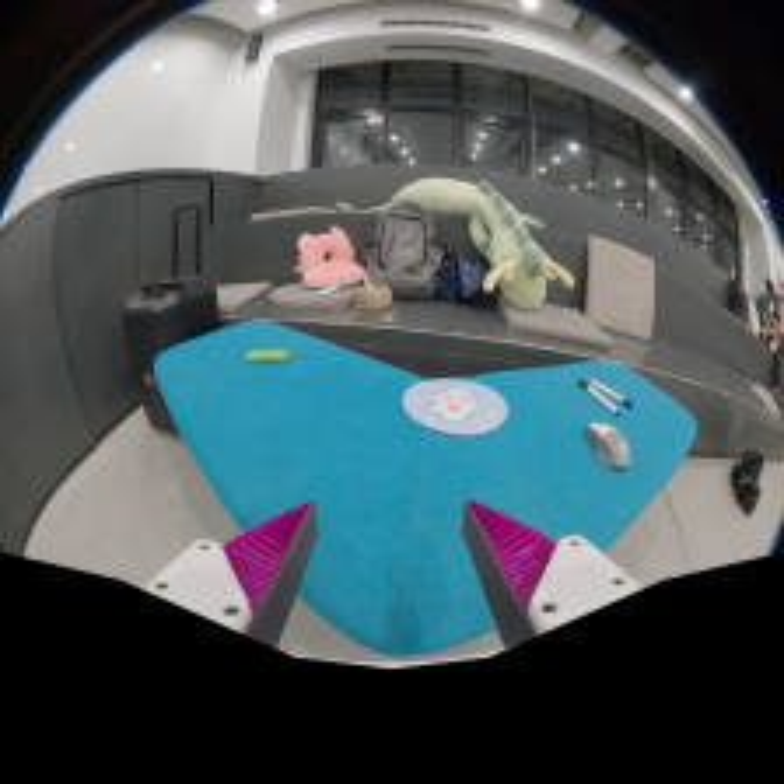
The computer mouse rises 0.038 m from the table.
